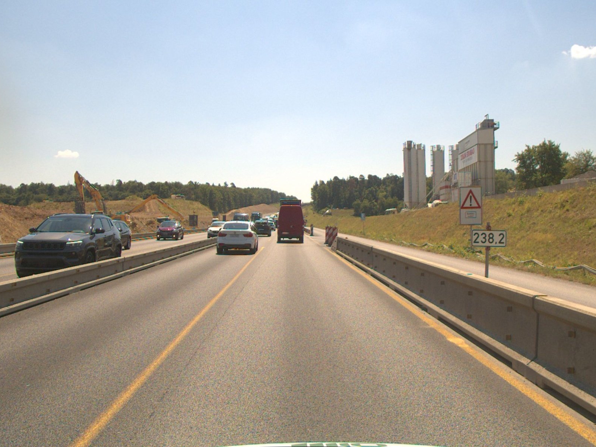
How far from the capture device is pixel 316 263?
21851 millimetres

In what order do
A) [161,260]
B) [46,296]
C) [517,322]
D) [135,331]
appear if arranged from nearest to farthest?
[517,322], [135,331], [46,296], [161,260]

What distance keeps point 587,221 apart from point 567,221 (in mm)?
2037

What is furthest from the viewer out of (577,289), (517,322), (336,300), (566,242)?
(566,242)

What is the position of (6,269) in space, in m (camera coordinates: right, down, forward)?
(-8.89, 1.34, 18.52)

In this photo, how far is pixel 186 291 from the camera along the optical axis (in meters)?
13.0

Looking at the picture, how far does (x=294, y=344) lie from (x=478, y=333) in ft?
7.84

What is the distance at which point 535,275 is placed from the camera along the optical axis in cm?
1814

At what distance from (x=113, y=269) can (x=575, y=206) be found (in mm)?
25734

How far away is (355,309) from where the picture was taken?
10562 millimetres

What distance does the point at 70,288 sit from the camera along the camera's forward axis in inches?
489

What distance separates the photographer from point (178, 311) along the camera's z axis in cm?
1032

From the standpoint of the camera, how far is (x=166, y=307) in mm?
10704

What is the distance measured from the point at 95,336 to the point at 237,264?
13563mm

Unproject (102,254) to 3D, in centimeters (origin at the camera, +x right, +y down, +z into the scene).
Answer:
(-537, 82, 1665)

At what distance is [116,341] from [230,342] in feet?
4.70

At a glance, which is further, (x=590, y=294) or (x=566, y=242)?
(x=566, y=242)

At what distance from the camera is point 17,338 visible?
311 inches

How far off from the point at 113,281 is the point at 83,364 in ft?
29.3

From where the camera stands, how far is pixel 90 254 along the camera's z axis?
16046mm

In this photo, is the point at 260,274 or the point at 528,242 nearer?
the point at 260,274

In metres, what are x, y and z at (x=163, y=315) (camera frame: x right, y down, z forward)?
(-2.18, 1.42, 9.77)

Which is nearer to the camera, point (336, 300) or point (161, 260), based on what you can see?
point (336, 300)
